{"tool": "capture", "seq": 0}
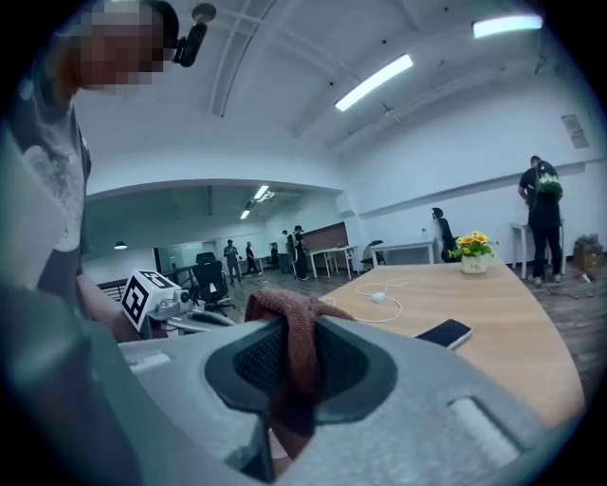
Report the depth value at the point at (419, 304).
The point at (419, 304) sits about 37 centimetres away.
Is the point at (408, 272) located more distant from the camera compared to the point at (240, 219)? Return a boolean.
false
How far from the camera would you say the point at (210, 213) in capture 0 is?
It's about 494 centimetres away.
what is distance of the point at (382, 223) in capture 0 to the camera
The depth is 295 centimetres.
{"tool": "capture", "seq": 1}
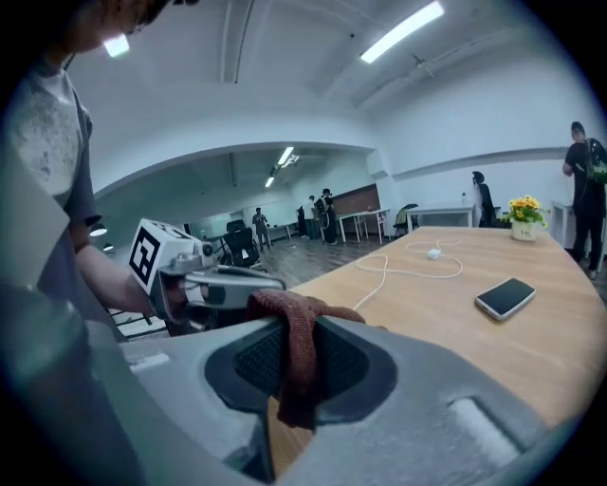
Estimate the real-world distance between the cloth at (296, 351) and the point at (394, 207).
Roughly 345 centimetres.
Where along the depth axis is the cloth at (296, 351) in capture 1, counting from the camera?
Estimated at 8 centimetres.
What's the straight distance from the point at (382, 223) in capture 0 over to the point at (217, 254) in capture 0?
Around 558 centimetres.
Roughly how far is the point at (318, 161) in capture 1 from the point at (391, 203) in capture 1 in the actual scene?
I get 285 centimetres.
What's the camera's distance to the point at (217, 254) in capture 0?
It's roughly 499 centimetres from the lens.
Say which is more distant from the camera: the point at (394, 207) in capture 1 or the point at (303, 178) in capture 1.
The point at (303, 178) in capture 1, it's more distant.
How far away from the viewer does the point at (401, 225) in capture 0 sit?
It's 264 centimetres away.
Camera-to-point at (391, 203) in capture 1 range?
Approximately 285 centimetres.
